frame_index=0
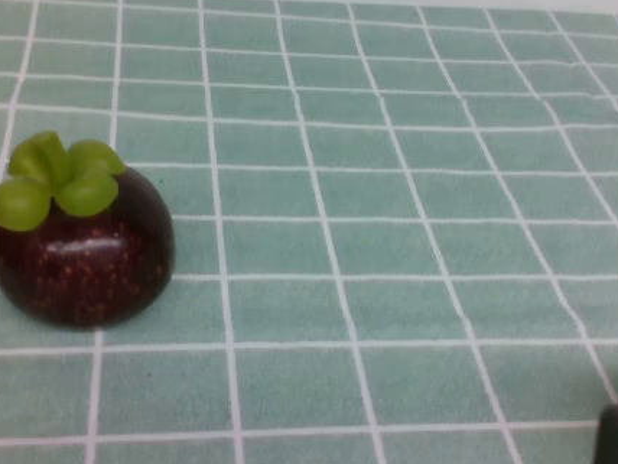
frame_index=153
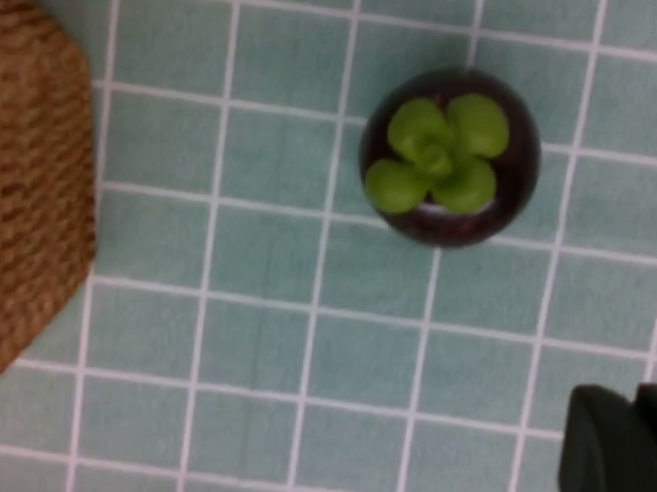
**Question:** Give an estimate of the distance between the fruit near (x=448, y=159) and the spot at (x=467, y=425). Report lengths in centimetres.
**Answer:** 13.6

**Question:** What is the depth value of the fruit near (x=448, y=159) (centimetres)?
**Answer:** 23.9

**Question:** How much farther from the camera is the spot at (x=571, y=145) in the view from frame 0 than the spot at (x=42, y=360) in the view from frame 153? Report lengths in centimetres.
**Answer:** 17.4

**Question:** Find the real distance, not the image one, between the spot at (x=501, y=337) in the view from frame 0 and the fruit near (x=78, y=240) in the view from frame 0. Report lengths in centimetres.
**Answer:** 17.6

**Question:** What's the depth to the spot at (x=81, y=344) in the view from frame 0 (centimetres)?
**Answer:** 33.2

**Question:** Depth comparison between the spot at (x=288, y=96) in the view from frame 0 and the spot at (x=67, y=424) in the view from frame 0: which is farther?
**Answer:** spot at (x=288, y=96) in the view from frame 0

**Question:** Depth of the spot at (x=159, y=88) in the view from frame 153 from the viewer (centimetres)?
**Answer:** 30.0

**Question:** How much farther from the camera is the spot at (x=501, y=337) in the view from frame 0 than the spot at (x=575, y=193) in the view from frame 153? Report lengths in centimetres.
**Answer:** 6.3

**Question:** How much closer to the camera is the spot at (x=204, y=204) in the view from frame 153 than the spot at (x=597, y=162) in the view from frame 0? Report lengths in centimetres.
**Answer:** 17.5

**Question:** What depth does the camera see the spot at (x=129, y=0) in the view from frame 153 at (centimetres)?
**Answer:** 29.6

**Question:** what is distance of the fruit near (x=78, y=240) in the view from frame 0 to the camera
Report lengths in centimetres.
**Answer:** 31.1

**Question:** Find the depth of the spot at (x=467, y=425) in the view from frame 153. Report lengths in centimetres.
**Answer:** 31.8

